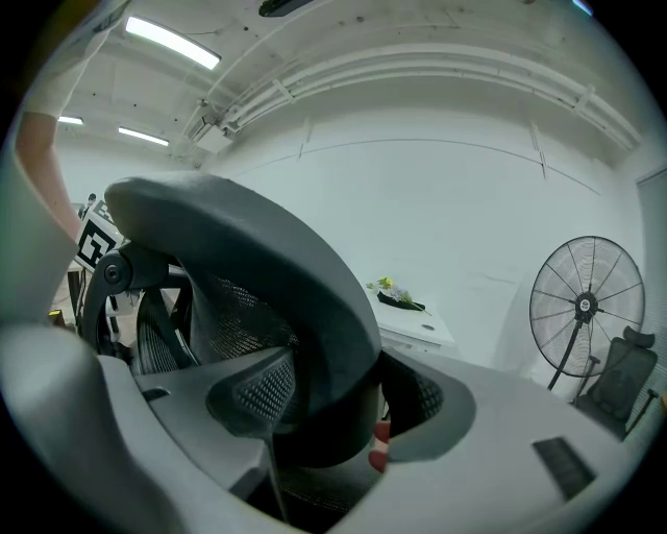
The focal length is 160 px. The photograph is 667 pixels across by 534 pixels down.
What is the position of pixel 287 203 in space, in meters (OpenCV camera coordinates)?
(-0.606, -0.787, 1.934)

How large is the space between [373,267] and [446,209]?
83.6cm

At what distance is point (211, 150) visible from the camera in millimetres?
2866

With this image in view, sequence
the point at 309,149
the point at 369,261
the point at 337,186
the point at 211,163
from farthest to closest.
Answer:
the point at 211,163 → the point at 309,149 → the point at 337,186 → the point at 369,261

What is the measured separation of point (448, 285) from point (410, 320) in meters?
0.554

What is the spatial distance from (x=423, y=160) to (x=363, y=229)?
3.065 ft

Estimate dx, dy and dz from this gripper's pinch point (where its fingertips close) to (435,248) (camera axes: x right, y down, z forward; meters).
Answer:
(0.857, -0.187, 1.094)

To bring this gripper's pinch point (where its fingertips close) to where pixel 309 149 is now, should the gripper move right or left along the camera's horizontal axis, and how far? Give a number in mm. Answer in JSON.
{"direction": "left", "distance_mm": 333}

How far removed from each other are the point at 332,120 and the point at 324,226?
160.6 cm

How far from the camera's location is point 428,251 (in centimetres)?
122.2

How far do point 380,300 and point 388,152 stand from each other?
148.5cm

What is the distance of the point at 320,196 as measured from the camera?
172.1cm

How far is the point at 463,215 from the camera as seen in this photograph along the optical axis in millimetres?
1101

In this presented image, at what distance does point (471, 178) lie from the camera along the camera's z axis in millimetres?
1064

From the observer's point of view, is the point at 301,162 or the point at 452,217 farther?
the point at 301,162

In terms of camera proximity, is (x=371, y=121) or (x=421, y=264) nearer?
(x=421, y=264)

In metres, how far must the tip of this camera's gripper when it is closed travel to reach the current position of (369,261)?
1.372

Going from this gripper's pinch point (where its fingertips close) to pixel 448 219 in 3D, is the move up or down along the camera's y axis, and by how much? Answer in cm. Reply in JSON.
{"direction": "up", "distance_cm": 43.9}

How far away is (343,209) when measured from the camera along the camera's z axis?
1585mm

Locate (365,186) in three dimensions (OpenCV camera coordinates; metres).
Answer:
(0.317, -0.797, 1.499)

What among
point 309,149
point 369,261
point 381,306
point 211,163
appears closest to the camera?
point 381,306

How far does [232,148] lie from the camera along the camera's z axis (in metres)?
2.976

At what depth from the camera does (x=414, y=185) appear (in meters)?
1.293

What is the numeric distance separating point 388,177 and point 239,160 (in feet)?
10.431

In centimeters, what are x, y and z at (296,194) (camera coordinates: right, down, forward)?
(-47.4, -88.7, 188.1)

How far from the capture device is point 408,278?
1287mm
